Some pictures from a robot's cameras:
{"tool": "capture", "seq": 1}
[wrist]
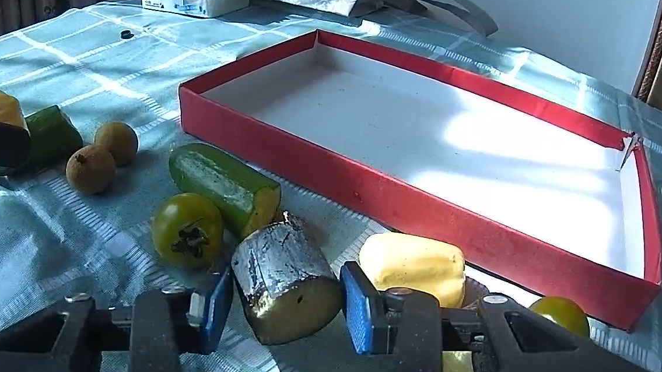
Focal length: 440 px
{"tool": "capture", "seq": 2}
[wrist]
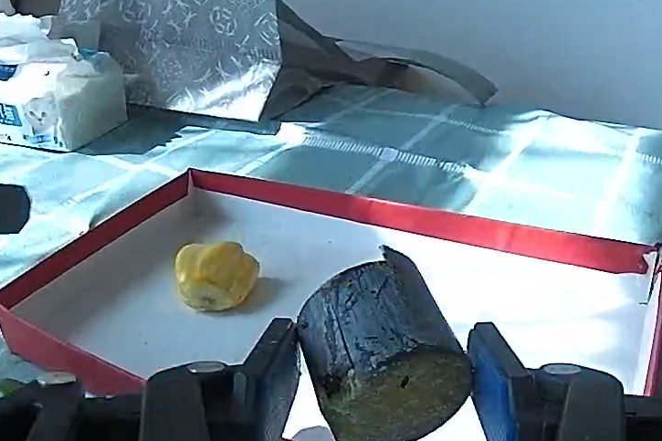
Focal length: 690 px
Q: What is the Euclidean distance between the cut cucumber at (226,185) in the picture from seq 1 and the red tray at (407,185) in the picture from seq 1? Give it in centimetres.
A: 8.8 cm.
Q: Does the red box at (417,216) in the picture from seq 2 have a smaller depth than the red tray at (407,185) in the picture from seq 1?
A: No.
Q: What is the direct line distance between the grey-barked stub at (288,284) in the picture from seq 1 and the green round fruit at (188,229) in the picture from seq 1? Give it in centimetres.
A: 7.9 cm.
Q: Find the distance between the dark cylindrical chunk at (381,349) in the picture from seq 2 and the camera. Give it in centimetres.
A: 11.9 cm.
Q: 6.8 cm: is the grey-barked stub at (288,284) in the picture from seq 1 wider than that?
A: No.
